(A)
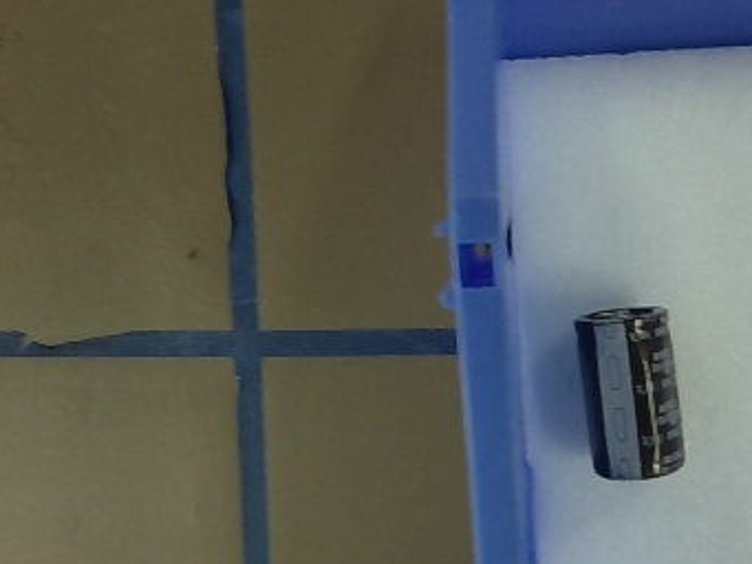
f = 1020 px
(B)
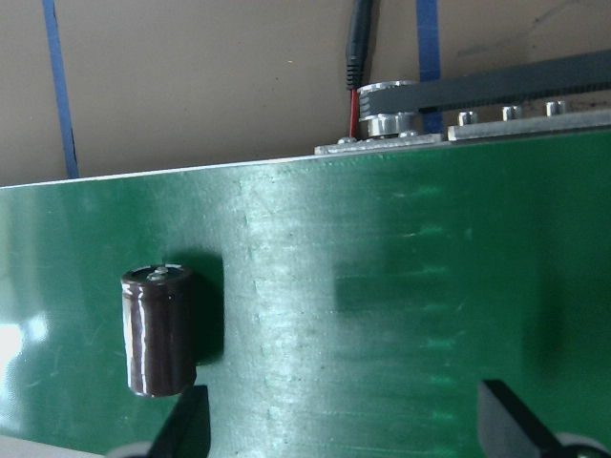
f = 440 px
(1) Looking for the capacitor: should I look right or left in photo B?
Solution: Left.
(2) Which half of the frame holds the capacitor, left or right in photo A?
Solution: Right.
